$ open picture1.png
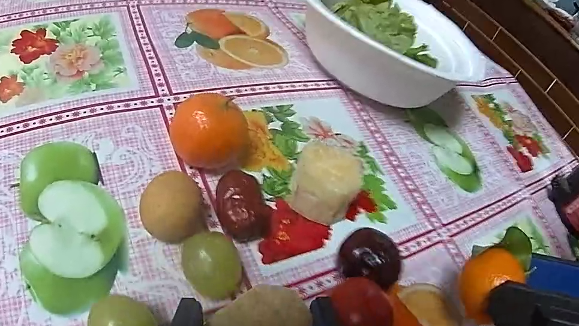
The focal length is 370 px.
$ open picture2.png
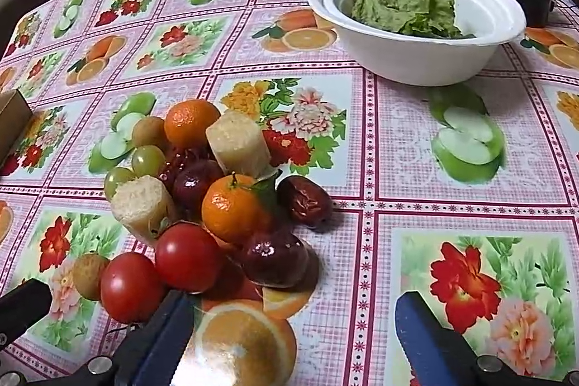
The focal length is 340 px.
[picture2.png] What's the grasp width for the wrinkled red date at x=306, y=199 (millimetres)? 20 mm
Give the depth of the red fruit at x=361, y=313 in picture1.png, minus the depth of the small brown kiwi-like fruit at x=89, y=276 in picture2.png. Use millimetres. -27 mm
